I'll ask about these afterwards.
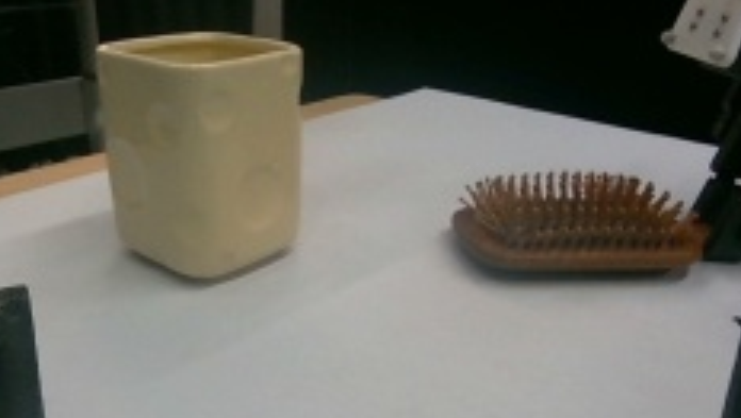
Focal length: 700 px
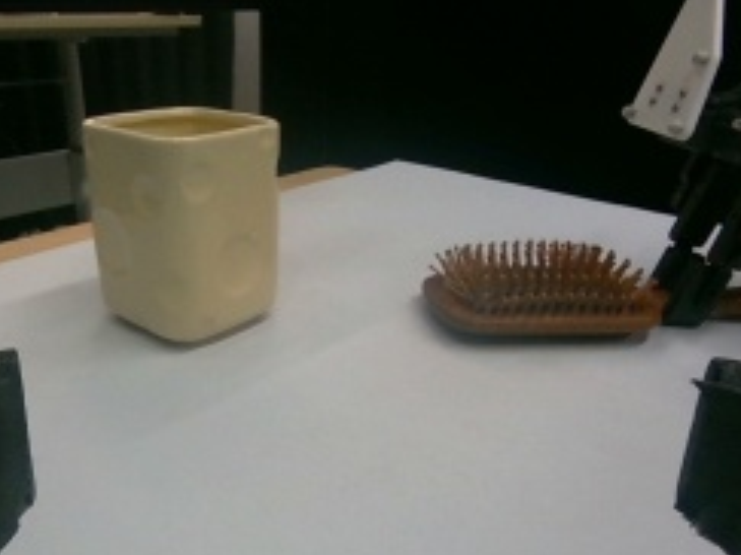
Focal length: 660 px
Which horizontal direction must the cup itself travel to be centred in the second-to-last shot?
right
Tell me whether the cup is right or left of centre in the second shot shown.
left
